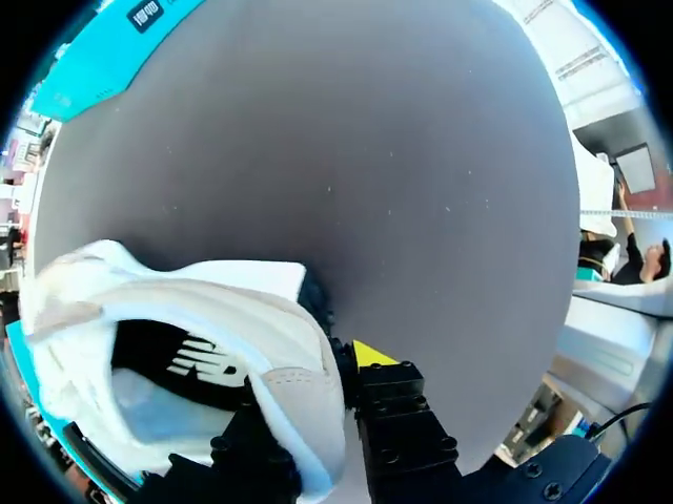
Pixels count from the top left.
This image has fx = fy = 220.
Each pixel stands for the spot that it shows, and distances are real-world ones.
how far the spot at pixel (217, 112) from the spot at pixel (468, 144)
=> 21.4 cm
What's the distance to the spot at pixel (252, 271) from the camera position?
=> 11.6 cm
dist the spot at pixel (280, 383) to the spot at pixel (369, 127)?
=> 16.6 cm
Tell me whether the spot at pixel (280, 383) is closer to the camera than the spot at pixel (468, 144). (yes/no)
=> yes
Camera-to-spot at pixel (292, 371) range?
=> 7.1 cm
